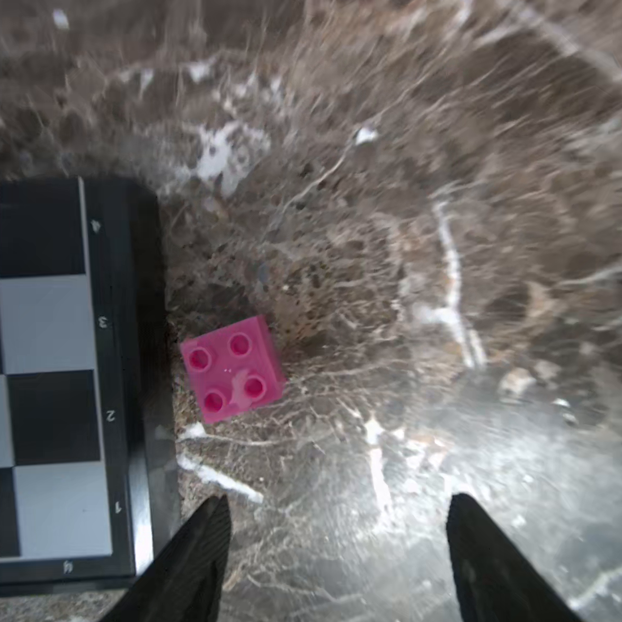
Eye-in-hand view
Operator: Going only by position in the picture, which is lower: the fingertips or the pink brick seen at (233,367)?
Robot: the fingertips
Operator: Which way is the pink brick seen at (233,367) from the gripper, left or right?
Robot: left
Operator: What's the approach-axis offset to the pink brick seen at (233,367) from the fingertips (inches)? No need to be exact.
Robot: 2 in
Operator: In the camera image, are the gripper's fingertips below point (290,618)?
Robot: no
